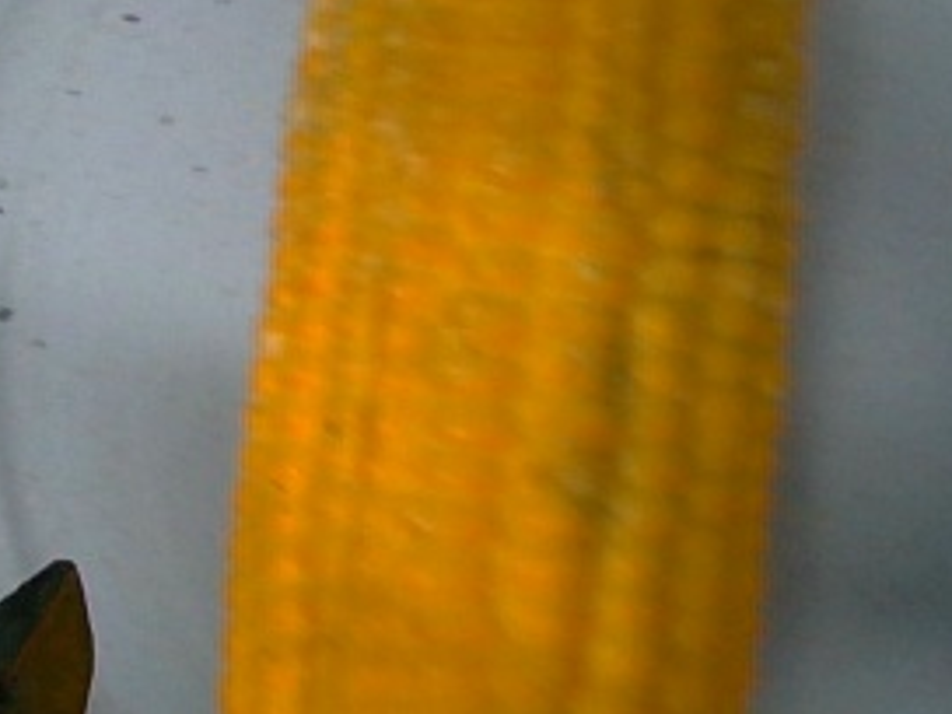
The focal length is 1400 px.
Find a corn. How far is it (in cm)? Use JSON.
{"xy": [509, 442], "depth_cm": 11.6}
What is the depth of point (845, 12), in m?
0.163
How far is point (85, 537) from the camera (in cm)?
15.9
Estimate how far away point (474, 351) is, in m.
0.118
